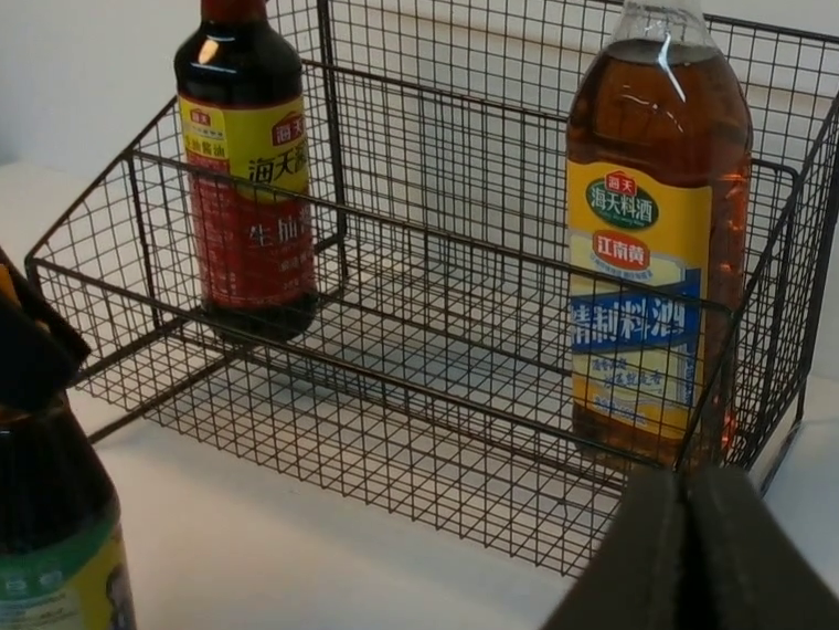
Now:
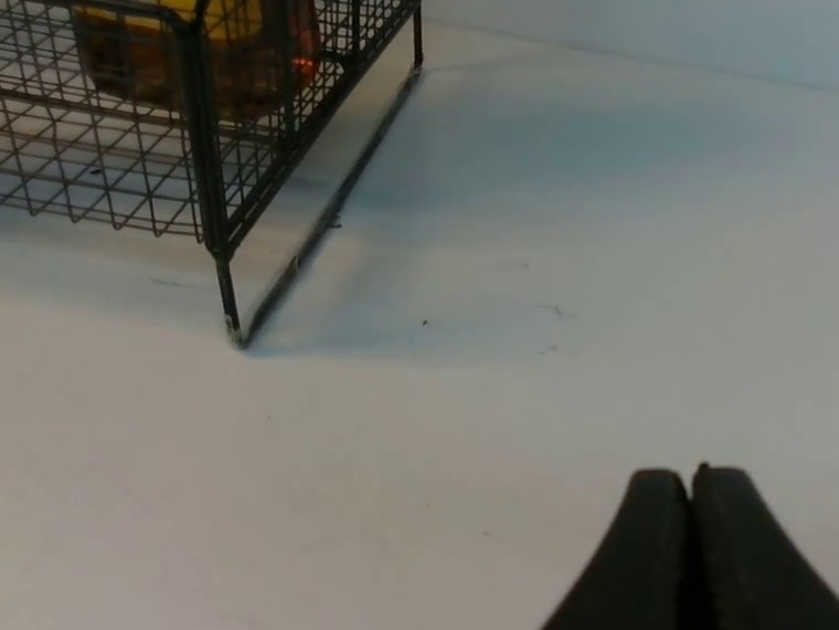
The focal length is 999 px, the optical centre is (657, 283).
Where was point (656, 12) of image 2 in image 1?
out of view
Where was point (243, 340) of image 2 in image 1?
out of view
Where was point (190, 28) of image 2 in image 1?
[668, 468]
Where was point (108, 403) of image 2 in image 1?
out of view
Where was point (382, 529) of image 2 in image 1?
out of view
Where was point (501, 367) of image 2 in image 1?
out of view
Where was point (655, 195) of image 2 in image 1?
out of view
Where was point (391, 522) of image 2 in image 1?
out of view
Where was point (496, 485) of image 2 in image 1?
out of view
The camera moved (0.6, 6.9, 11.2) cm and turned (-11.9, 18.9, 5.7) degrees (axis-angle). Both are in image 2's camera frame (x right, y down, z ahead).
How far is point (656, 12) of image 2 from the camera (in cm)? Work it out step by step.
Match in image 1: out of view, so can't triangulate
Estimated depth ≈ 56.2 cm
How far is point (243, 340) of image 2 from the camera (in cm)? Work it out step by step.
Match in image 1: out of view, so can't triangulate
Estimated depth ≈ 35.1 cm
